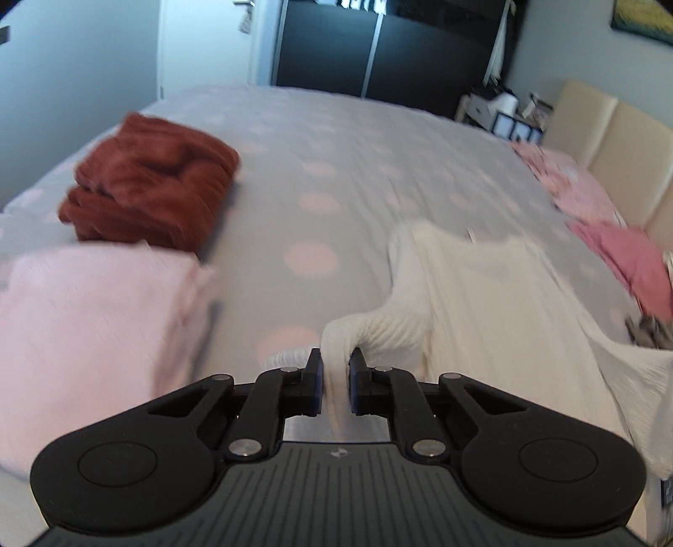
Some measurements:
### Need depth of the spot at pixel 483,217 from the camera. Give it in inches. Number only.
25.1

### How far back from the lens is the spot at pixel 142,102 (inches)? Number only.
70.1

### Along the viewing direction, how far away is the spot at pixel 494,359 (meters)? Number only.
0.356

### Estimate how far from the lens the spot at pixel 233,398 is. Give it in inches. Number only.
3.5

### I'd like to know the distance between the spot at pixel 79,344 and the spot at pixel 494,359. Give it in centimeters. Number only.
44.2

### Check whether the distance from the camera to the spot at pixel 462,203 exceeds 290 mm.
yes

